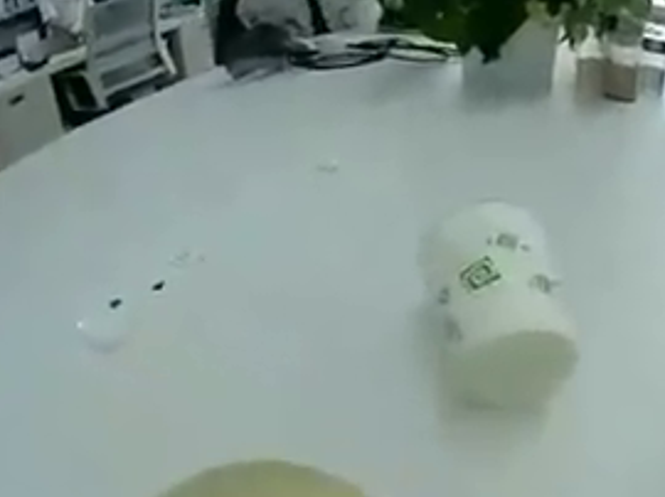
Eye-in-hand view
More than 4.1 in wide: is that true of the paper cup at (511,353)?
[a] No [b] Yes
-> a
I'd like the distance from the camera to the paper cup at (511,353).
[a] 8.5 in [b] 16.3 in
-> a
How long would the paper cup at (511,353) be if I held it up to a ruler?
[a] 3.9 in [b] 7.0 in [c] 22.7 in [d] 12.6 in
-> a
